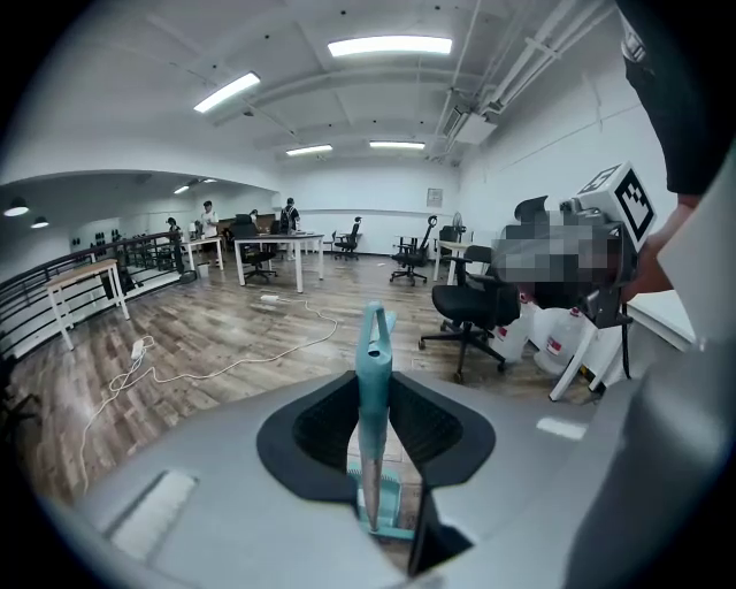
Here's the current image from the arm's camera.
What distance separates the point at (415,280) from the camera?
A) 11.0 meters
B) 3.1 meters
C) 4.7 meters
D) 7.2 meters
B) 3.1 meters
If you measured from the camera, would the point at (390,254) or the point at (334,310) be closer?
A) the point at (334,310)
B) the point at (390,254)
A) the point at (334,310)
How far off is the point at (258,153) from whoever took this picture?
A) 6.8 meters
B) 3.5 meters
B) 3.5 meters
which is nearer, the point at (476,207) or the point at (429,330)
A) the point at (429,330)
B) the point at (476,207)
A) the point at (429,330)
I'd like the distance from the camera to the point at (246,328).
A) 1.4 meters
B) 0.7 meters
A) 1.4 meters
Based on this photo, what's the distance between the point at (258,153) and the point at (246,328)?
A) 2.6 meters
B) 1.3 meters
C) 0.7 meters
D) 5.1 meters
D) 5.1 meters
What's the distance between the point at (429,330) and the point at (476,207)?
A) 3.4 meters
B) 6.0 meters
A) 3.4 meters
